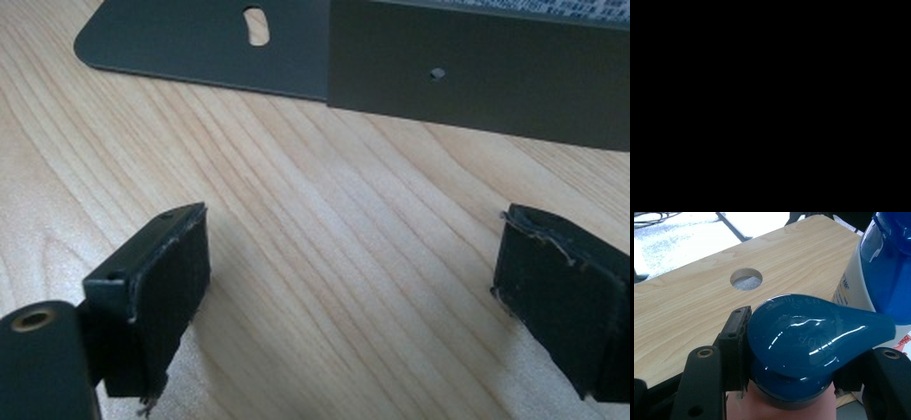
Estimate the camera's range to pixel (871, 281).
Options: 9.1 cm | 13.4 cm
9.1 cm
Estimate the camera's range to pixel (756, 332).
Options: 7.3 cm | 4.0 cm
7.3 cm
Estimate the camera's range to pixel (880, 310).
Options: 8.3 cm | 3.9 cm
8.3 cm
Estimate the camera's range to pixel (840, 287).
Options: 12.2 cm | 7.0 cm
12.2 cm
